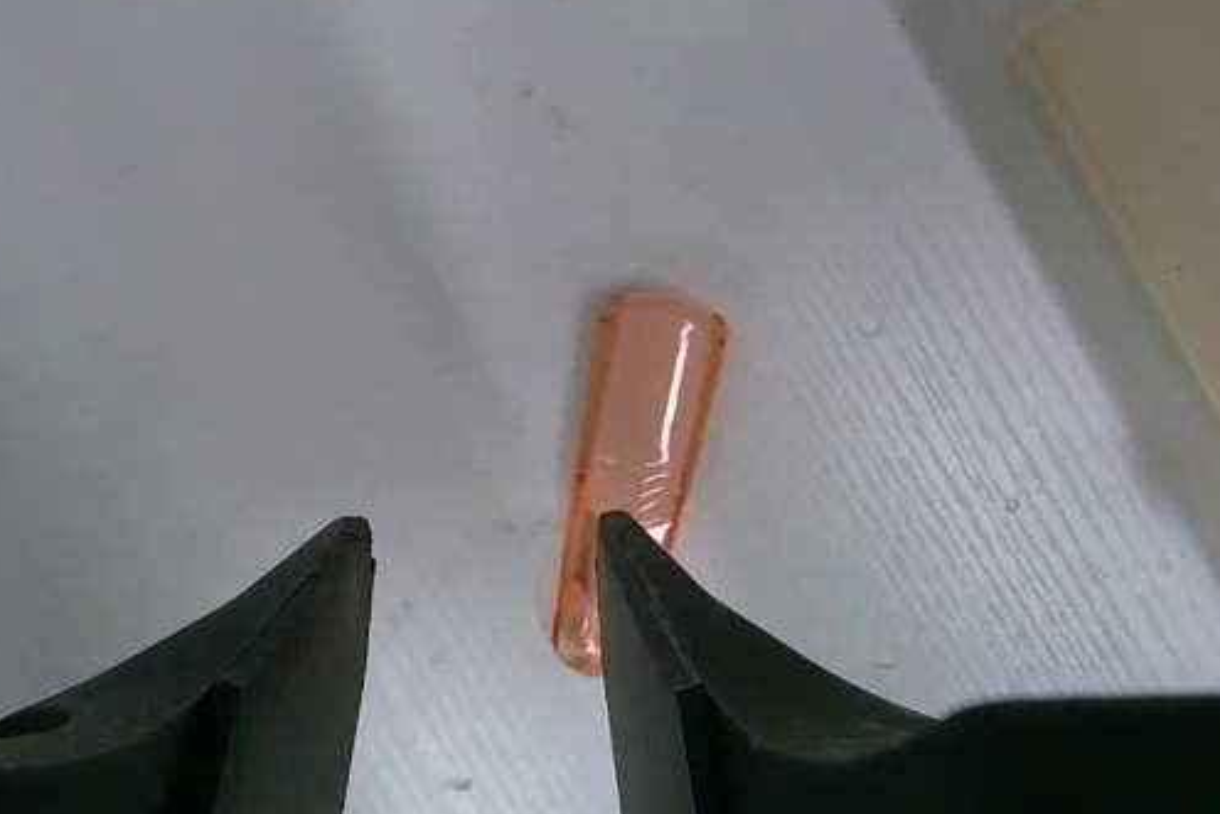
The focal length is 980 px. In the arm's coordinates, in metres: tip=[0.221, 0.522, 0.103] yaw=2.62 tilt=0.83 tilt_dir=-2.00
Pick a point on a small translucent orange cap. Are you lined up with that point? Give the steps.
Small translucent orange cap: pixel (640, 458)
Going straight down, the gripper lands at: (524, 478)
Error right in the picture ≈ 0.026 m
Error up in the picture ≈ 0.006 m
Picture right, in the arm's axes = (cos(yaw), sin(yaw)) = (cos(2.62), sin(2.62)) = (-0.867, 0.498)
Picture up, in the arm's axes = (-sin(yaw), cos(yaw)) = (-0.498, -0.867)
Move = error right × picture right + error up × picture up = 0.026 × (-0.867, 0.498) + 0.006 × (-0.498, -0.867) = (-0.026, 0.008) m
Target = tip + move = (0.221, 0.522) + (-0.026, 0.008) = (0.195, 0.530) m
Distance to move = √((-0.026)² + 0.008²) = 0.027 m
Lined up (within 0.02 m)? 0.027 ≥ 0.02, so no
